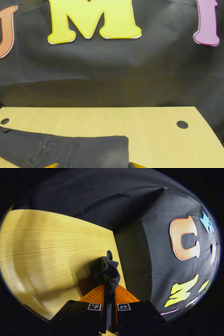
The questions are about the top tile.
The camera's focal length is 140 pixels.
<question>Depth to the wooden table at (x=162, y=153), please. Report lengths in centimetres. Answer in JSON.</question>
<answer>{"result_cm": 38.5}</answer>
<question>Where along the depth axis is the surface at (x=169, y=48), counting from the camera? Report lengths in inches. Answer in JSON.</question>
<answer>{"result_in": 19.7}</answer>
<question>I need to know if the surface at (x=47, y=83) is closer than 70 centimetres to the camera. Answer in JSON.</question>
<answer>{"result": true}</answer>
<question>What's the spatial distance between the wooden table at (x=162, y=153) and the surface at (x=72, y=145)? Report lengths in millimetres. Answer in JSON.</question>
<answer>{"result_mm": 309}</answer>
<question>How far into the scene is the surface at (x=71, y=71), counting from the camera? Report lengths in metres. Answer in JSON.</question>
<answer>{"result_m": 0.542}</answer>
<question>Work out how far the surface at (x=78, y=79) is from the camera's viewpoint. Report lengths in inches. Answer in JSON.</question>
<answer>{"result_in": 22.0}</answer>
